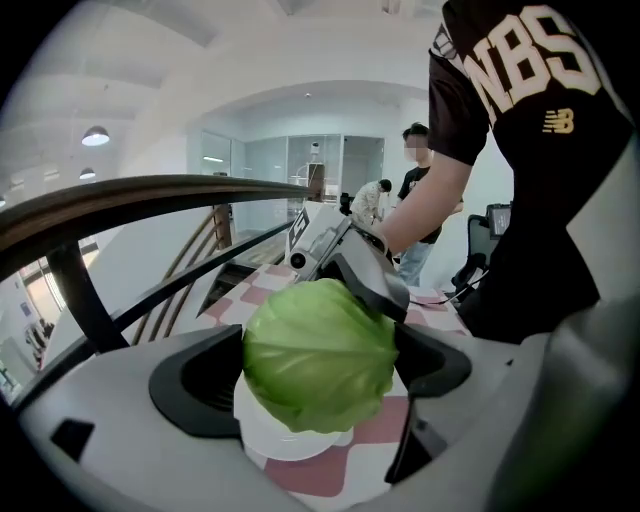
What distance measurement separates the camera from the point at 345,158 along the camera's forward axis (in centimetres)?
321.4

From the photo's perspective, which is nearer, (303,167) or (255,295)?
(255,295)

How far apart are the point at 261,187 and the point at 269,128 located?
3577 millimetres

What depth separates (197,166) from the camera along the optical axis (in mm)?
2099

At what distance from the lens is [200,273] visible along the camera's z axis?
1.144 ft

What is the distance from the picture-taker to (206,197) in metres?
0.31

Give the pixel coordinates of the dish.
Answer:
(290, 445)

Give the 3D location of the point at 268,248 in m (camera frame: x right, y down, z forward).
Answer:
(-0.948, -0.110, 2.720)

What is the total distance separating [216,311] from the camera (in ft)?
0.96

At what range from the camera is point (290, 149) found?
10.045ft

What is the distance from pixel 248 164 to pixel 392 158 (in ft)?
11.19

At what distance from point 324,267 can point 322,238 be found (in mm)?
27

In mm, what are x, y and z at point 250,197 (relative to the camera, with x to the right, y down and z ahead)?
(-248, -205, 497)

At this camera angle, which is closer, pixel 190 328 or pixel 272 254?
pixel 190 328

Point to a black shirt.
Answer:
(541,149)

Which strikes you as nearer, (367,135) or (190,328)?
(190,328)

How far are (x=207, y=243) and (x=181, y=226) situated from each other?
0.38 meters

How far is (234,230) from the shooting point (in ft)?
11.45

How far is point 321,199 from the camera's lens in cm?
152.5
